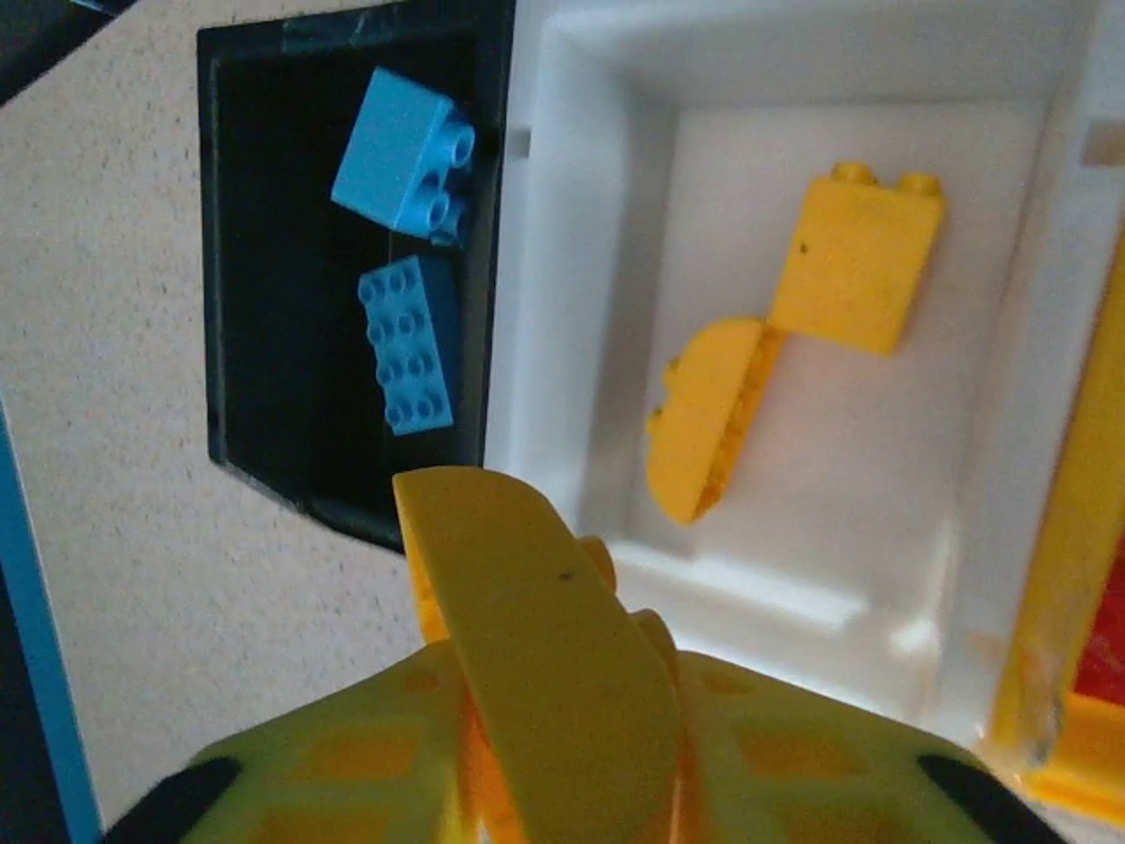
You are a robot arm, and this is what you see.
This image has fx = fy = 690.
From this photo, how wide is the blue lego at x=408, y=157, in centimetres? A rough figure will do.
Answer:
3 centimetres.
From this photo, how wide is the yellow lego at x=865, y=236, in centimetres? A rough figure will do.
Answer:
3 centimetres.
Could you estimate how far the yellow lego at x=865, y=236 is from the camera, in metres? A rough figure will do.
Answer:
0.17 metres.
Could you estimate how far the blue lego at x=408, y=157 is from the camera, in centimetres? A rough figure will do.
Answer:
16 centimetres.
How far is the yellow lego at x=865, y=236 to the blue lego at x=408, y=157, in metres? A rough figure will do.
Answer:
0.11 metres.
